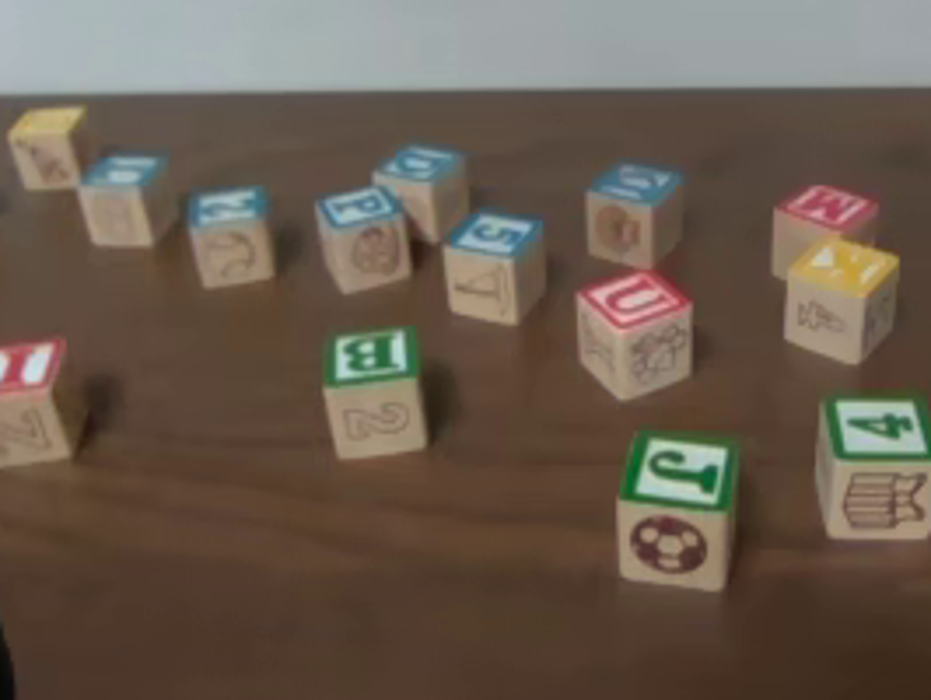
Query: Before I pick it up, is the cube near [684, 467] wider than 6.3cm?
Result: no
